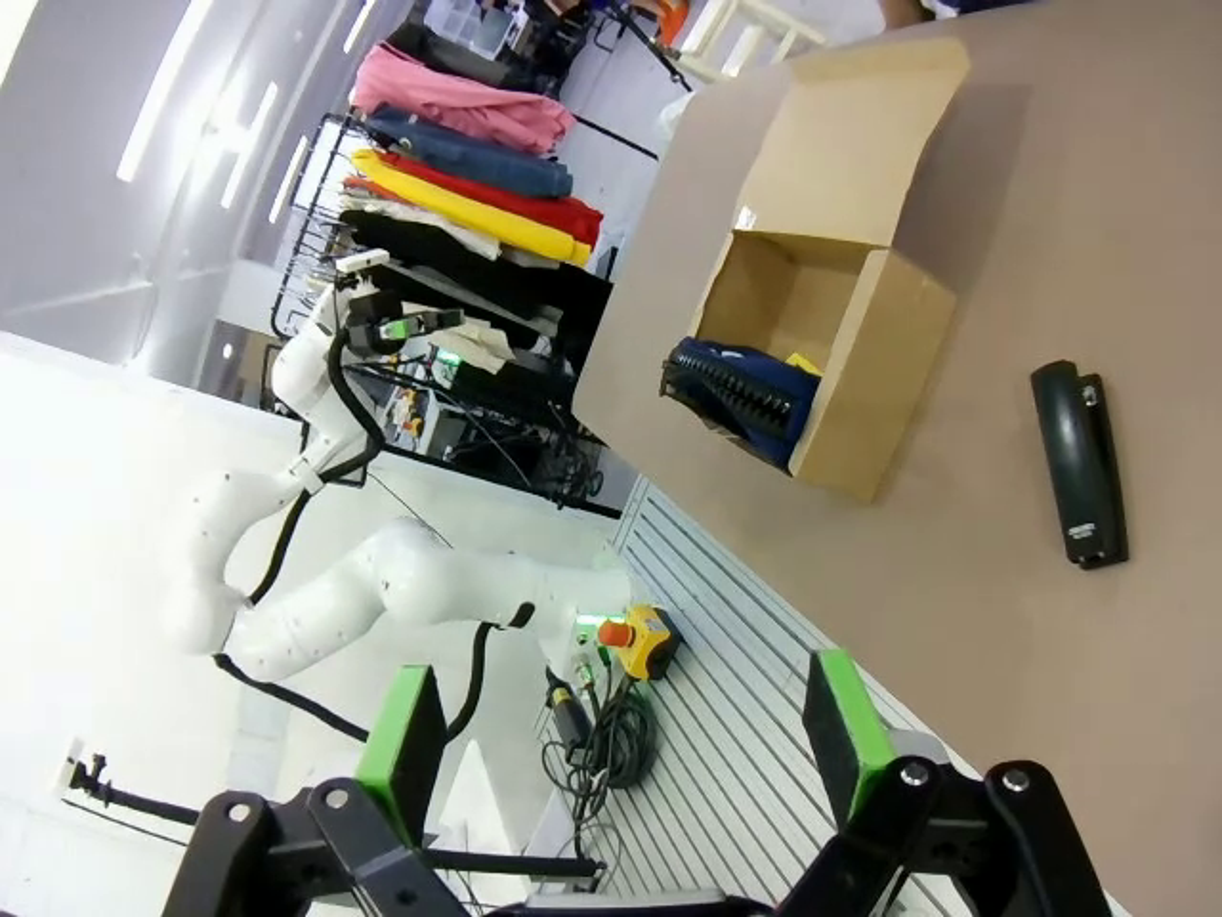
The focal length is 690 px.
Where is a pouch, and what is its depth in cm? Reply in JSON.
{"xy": [741, 392], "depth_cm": 51.8}
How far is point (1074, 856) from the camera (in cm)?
7.2
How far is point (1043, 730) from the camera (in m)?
0.338
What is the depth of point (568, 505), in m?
1.418
